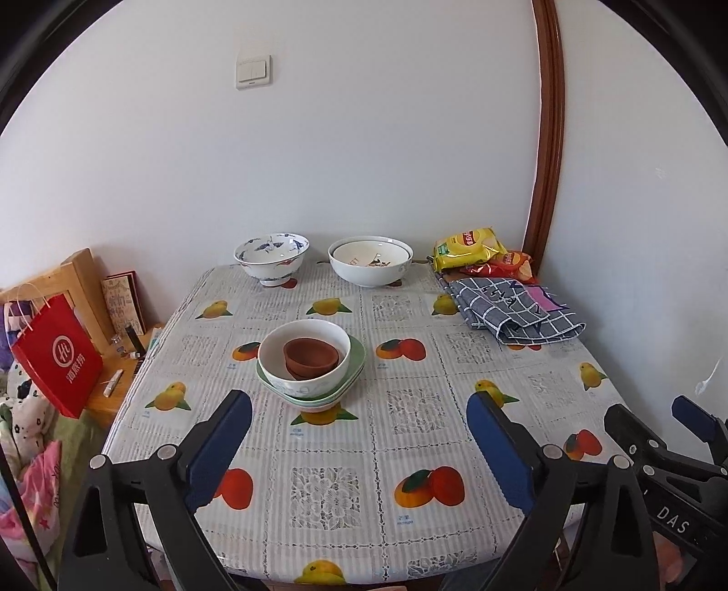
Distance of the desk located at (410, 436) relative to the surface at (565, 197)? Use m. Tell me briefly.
That's roughly 0.762 metres.

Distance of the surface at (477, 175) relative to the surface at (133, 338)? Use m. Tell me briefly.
That's roughly 1.072 metres.

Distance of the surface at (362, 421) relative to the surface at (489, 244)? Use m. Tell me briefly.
That's roughly 0.505 metres.

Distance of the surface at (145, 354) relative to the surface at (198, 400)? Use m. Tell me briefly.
That's roughly 0.503 metres.

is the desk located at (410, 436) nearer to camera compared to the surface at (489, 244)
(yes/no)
Yes

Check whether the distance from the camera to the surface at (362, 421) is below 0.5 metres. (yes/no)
Yes

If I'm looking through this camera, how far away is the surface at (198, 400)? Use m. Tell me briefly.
The camera is 0.358 metres from the surface at (198, 400).

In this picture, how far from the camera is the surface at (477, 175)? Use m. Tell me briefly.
It's roughly 0.651 metres from the lens.

